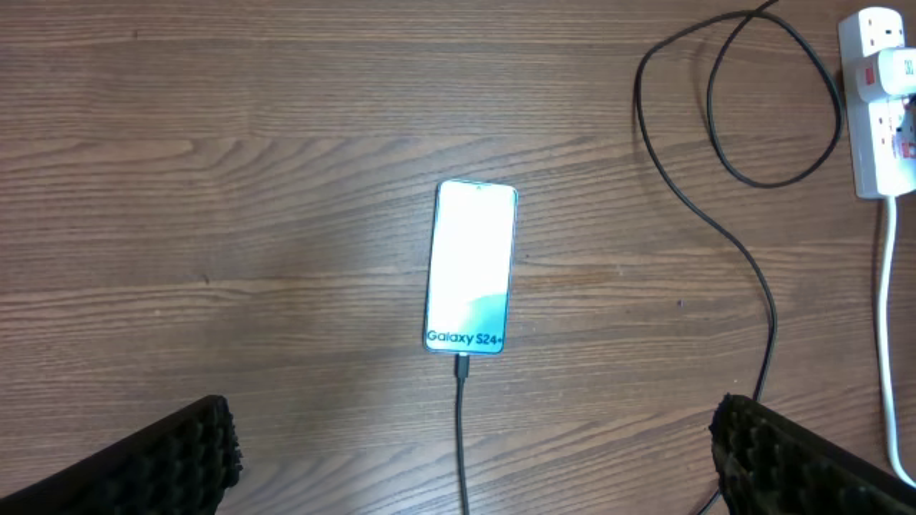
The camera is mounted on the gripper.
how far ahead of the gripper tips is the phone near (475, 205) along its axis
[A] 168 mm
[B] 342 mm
B

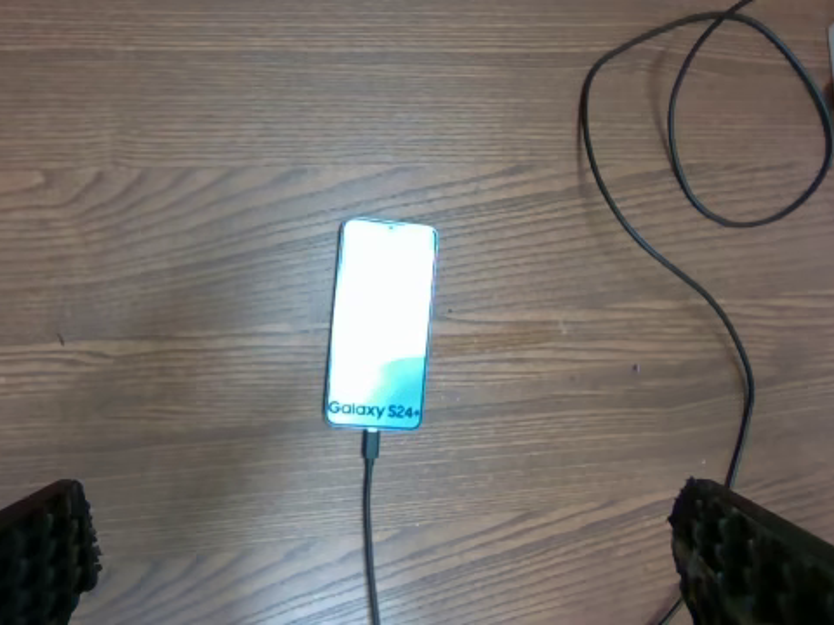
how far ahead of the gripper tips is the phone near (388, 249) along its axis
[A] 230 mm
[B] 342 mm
B

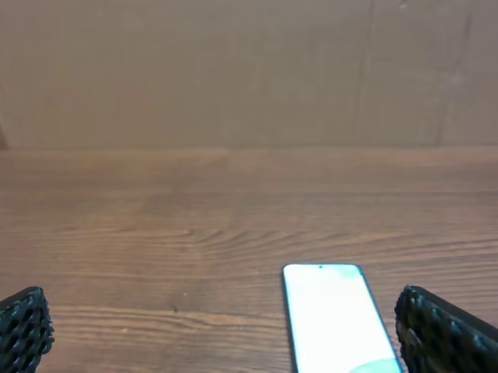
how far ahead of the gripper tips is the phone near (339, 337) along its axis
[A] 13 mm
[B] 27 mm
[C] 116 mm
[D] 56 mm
C

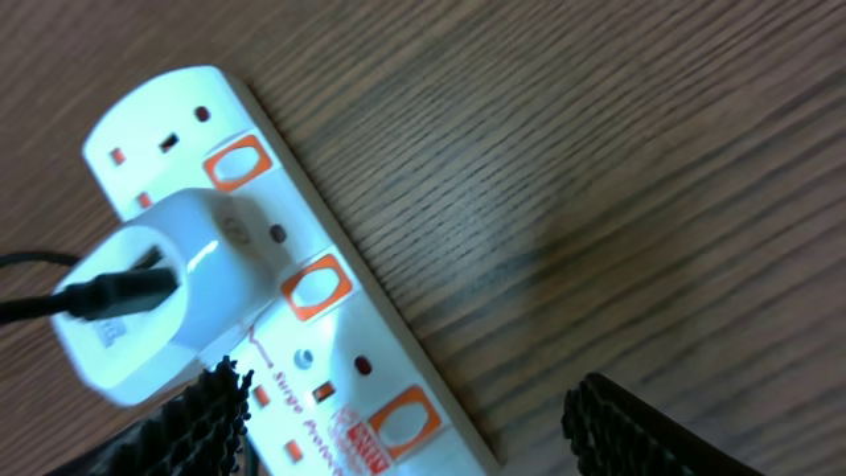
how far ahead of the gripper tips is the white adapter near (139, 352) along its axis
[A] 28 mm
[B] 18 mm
A

